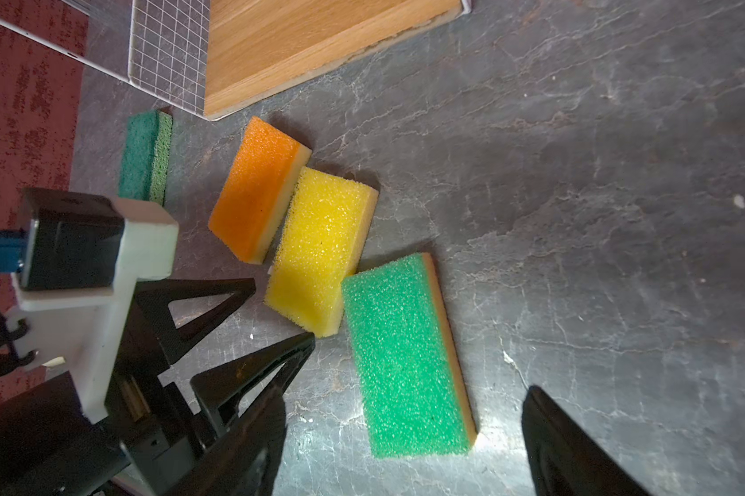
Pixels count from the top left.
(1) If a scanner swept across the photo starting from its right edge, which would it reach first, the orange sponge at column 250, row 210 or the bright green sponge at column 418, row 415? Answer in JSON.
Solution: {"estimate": "the bright green sponge"}
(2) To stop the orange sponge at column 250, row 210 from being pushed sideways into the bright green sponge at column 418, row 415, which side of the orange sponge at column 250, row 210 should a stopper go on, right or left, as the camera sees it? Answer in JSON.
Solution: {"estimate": "right"}
